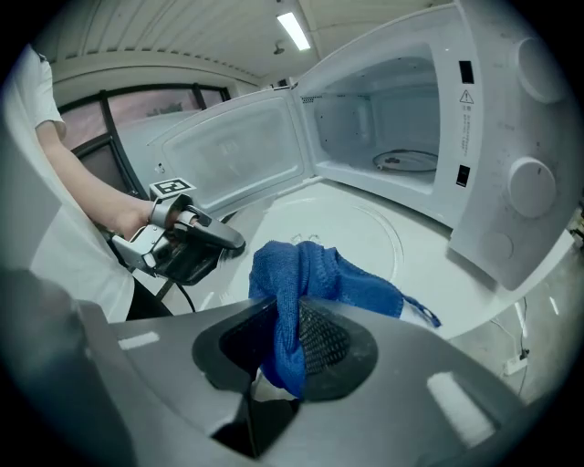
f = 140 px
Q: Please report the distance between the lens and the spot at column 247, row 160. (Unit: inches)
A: 11.6in
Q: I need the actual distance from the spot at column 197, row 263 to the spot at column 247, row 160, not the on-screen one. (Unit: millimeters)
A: 244mm
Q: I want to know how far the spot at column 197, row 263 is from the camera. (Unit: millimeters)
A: 185mm
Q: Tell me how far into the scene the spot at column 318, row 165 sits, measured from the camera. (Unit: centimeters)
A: 33.2cm
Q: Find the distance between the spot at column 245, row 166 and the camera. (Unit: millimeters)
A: 299mm
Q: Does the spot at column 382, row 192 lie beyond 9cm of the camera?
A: yes
